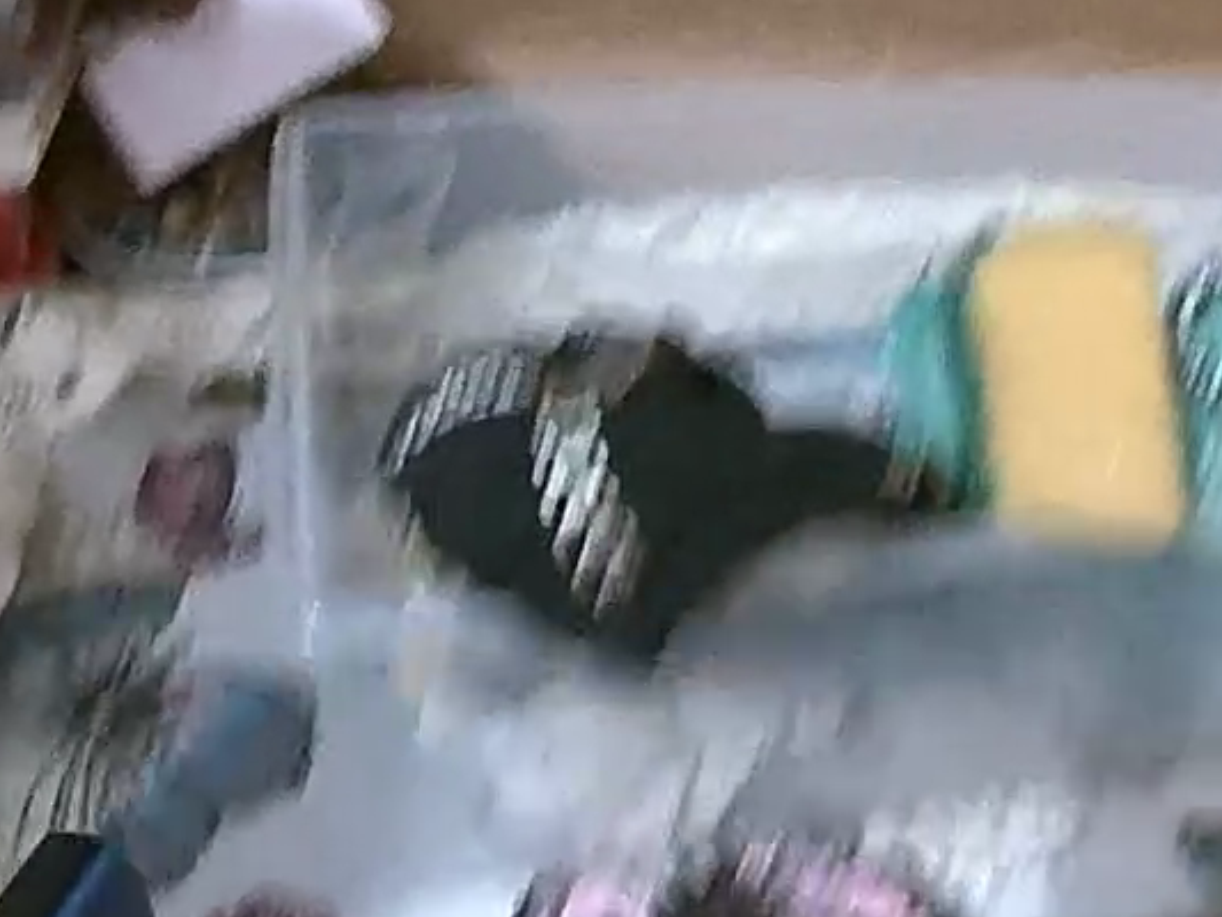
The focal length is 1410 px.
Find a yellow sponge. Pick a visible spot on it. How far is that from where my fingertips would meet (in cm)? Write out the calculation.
Where the fingertips would meet: pixel (714, 821), depth: about 13.1 cm
Yellow sponge: pixel (1067, 303), depth: about 19.1 cm
Ahead = object depth - fingertip depth = 19.1 - 13.1 = 6.0 cm
Right of the fingertips: about 4.9 cm
Down from the fingertips: about -5.6 cm
Distance = sqrt(ahead^2 + right^2 + down^2) = sqrt(6.0^2 + 4.9^2 + (-5.6)^2) = 9.6 cm
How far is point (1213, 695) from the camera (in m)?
0.247
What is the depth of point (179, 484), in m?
0.299
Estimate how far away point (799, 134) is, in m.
0.327
